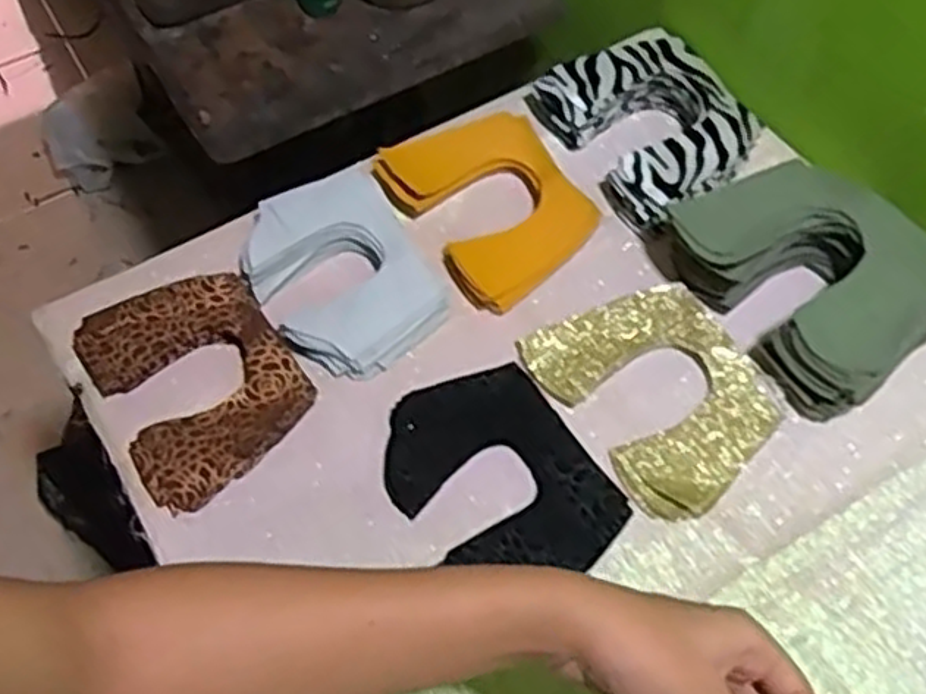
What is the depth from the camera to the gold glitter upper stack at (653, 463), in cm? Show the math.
Edge pixels: (550, 324), (704, 513)
True size across the view ≈ 17.2 cm
Size in pixels = √((704 - 550)² + (513 - 324)²) = 244 px
Focal length ≈ 920 px
Depth = focal length × true size / size in pixels = 920 × 17.2 / 244 = 64.9 cm
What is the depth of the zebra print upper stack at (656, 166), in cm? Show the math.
Edge pixels: (588, 53), (708, 191)
True size across the view ≈ 14.9 cm
Size in pixels = √((708 - 588)² + (191 - 53)²) = 183 px
Depth = focal length × true size / size in pixels = 920 × 14.9 / 183 = 74.9 cm
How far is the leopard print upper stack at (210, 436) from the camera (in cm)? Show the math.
Edge pixels: (100, 309), (203, 508)
True size across the view ≈ 16.1 cm
Size in pixels = √((203 - 100)² + (508 - 309)²) = 224 px
Depth = focal length × true size / size in pixels = 920 × 16.1 / 224 = 66.1 cm
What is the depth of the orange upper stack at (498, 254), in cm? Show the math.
Edge pixels: (383, 149), (510, 309)
True size across the view ≈ 16.3 cm
Size in pixels = √((510 - 383)² + (309 - 149)²) = 204 px
Depth = focal length × true size / size in pixels = 920 × 16.3 / 204 = 73.5 cm
